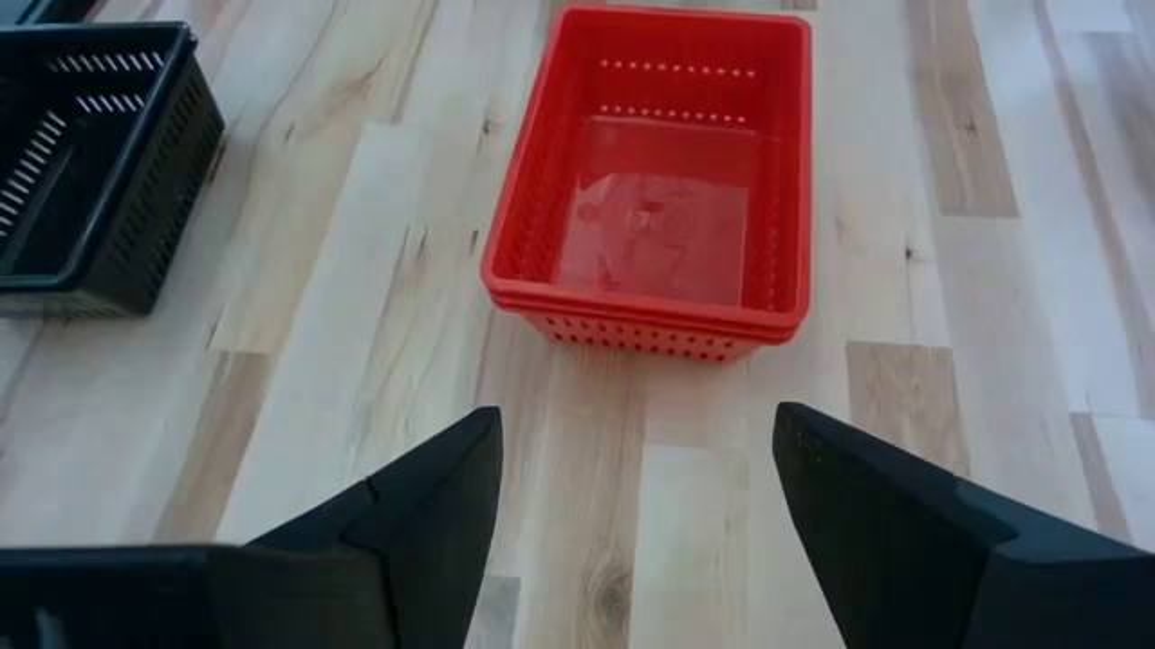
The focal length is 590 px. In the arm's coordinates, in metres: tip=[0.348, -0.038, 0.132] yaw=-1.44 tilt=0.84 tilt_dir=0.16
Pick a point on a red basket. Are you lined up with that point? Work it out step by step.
Red basket: pixel (646, 260)
Where the gripper would land if it went straight down: (624, 546)
Offset right in the picture ≈ 0.015 m
Offset up in the picture ≈ 0.130 m
Picture right, in the arm's axes = (cos(yaw), sin(yaw)) = (cos(-1.44), sin(-1.44)) = (0.130, -0.991)
Picture up, in the arm's axes = (-sin(yaw), cos(yaw)) = (0.991, 0.130)
Move = offset right × picture right + offset up × picture up = 0.015 × (0.130, -0.991) + 0.130 × (0.991, 0.130) = (0.131, 0.002) m
New position = tip + move = (0.348, -0.038) + (0.131, 0.002) = (0.479, -0.036) m
Distance to move = √(0.131² + 0.002²) = 0.131 m
Lined up (within 0.02 m)? 0.131 ≥ 0.02, so no
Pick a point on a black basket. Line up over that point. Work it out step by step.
Black basket: pixel (110, 116)
Where the gripper would land if it went straight down: (624, 546)
Offset right in the picture ≈ -0.290 m
Offset up in the picture ≈ 0.235 m
Picture right, in the arm's axes = (cos(yaw), sin(yaw)) = (cos(-1.44), sin(-1.44)) = (0.130, -0.991)
Picture up, in the arm's axes = (-sin(yaw), cos(yaw)) = (0.991, 0.130)
Move = offset right × picture right + offset up × picture up = -0.290 × (0.130, -0.991) + 0.235 × (0.991, 0.130) = (0.195, 0.318) m
New position = tip + move = (0.348, -0.038) + (0.195, 0.318) = (0.543, 0.280) m
Distance to move = √(0.195² + 0.318²) = 0.373 m
Already lined up (within 0.02 m)? 0.373 ≥ 0.02, so no
